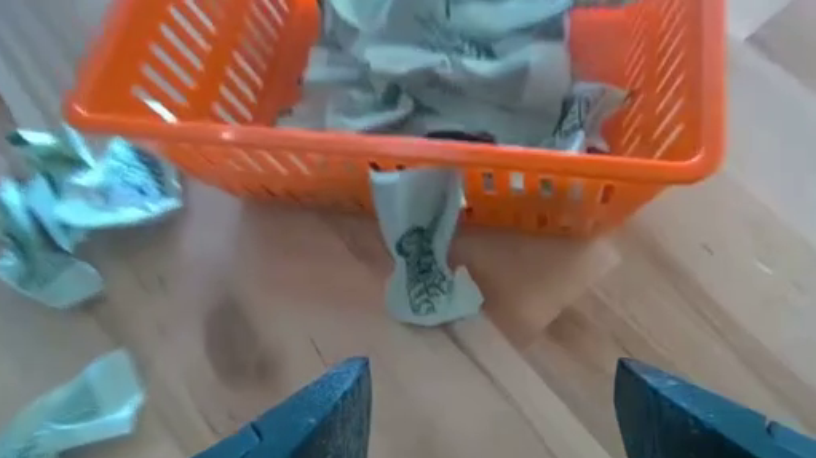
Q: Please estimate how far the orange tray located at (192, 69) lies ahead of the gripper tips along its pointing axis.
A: about 3.3 inches
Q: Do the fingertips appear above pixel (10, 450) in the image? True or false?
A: true
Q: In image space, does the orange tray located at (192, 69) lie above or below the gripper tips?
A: above
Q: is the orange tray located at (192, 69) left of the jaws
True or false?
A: true
